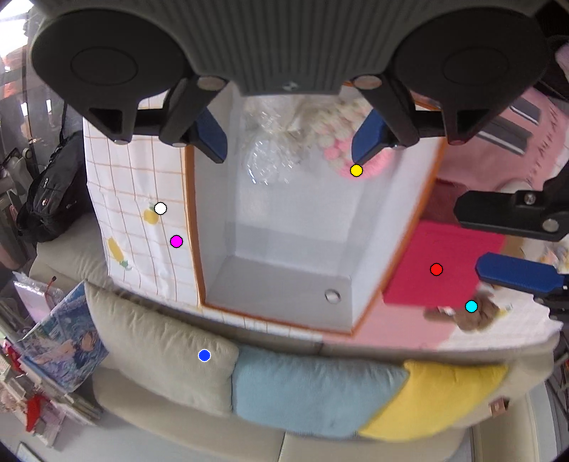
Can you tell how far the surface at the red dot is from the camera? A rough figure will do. 25 cm.
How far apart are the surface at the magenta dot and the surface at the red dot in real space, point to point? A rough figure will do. 41 cm.
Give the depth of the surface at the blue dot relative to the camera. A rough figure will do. 53 cm.
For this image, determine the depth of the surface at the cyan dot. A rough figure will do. 32 cm.
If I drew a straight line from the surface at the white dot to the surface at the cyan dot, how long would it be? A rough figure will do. 52 cm.
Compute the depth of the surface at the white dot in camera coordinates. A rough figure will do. 41 cm.
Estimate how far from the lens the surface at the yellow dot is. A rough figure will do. 31 cm.
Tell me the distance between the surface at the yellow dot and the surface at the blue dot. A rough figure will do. 51 cm.
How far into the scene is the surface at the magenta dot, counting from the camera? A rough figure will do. 45 cm.
